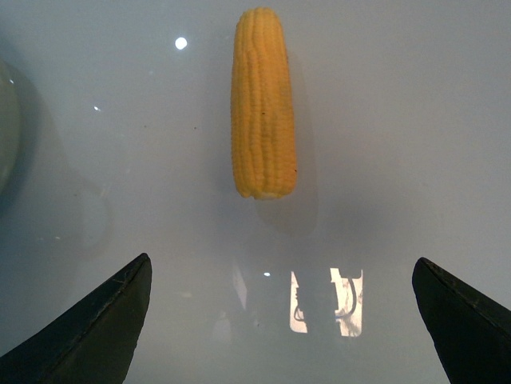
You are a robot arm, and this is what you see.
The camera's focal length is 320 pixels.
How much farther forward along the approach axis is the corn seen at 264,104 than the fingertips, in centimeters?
15.4 cm along the approach axis.
